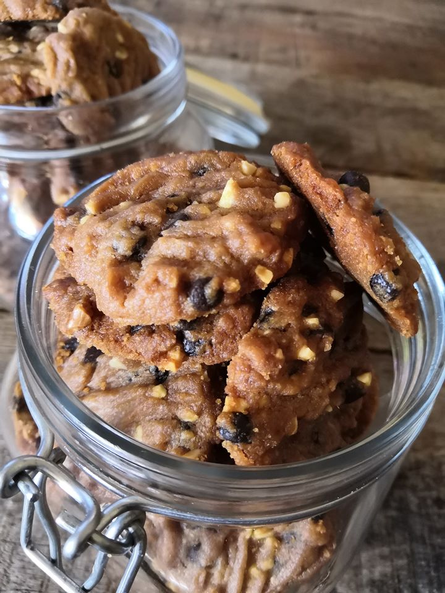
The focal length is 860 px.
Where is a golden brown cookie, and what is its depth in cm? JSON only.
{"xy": [180, 236], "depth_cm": 19.7}
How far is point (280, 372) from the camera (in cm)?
19.8
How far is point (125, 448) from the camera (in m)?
0.196
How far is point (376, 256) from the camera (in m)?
0.201
